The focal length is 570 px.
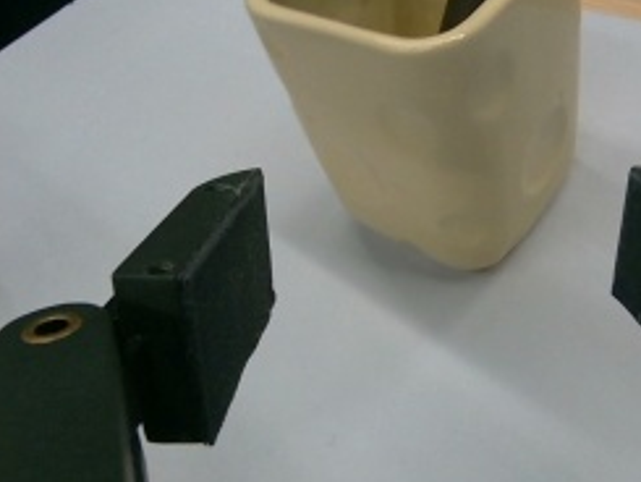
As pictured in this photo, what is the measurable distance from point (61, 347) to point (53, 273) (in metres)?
0.245

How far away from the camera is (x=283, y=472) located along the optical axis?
20.0cm

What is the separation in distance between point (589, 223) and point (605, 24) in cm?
13.1

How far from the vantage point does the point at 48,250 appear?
308mm

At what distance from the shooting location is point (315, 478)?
0.640 ft

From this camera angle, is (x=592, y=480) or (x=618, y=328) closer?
(x=592, y=480)

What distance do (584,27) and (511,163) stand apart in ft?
0.515

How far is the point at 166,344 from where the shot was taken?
0.077m

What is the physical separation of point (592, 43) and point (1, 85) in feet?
1.270

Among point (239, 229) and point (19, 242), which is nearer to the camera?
point (239, 229)

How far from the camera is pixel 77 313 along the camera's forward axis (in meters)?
0.077

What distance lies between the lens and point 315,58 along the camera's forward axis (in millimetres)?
163

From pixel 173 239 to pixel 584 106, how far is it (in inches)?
9.00

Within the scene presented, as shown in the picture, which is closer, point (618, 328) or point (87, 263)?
point (618, 328)

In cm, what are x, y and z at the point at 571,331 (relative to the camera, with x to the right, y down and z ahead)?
(8.9, 3.2, 19.2)

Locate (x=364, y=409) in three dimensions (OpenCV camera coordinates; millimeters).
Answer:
(16, 59, 202)

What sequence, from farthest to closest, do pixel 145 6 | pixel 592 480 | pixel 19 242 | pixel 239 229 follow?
pixel 145 6 > pixel 19 242 > pixel 592 480 > pixel 239 229

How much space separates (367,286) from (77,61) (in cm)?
29.3

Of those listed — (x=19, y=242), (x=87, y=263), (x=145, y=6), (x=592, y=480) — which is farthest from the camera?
(x=145, y=6)

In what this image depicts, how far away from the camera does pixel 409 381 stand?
0.202 meters

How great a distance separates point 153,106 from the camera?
1.165 ft

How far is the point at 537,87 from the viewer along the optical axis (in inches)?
6.55

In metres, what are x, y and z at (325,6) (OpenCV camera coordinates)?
(0.002, -0.082, 0.198)
